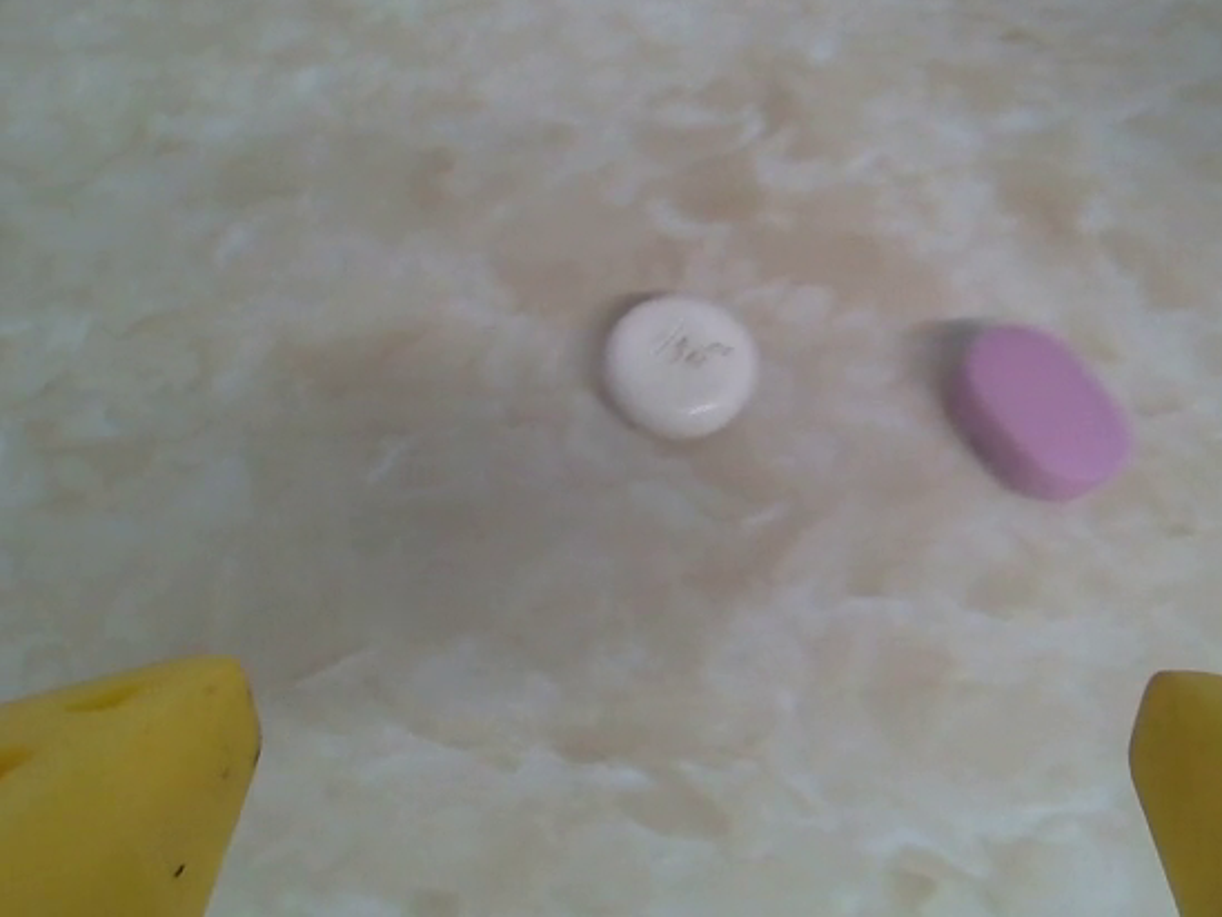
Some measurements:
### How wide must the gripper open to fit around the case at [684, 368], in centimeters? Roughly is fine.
5

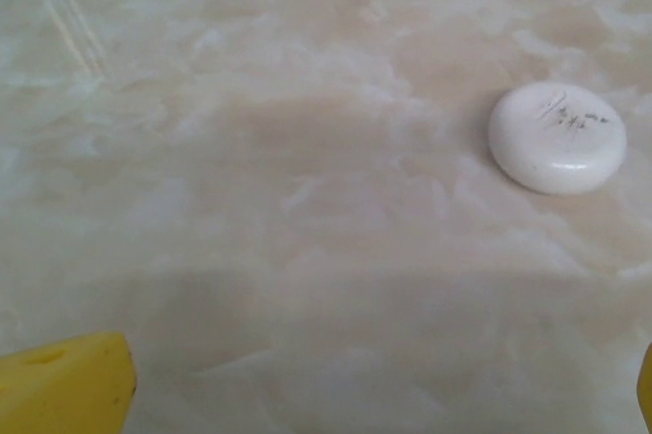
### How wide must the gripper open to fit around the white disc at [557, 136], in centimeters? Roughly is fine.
5

